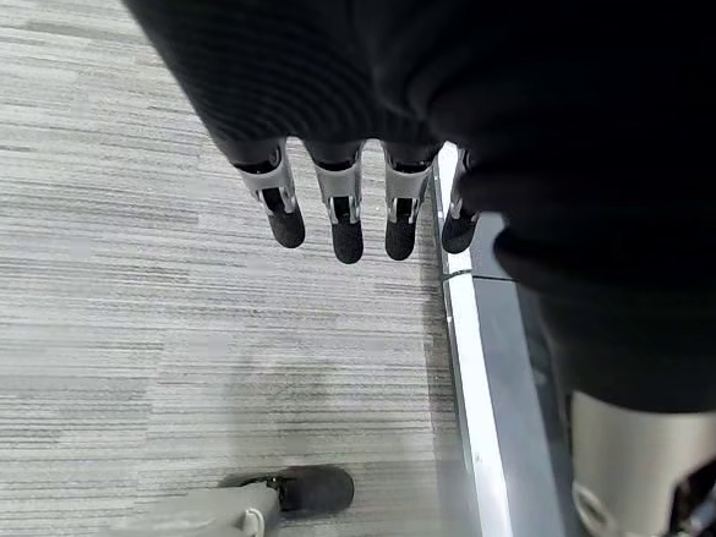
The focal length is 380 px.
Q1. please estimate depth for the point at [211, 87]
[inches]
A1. 3in

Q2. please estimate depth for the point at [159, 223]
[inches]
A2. 23in

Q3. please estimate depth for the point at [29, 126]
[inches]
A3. 24in

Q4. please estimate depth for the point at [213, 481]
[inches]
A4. 18in

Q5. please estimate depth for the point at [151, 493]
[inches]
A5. 18in

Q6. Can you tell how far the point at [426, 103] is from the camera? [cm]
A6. 6cm

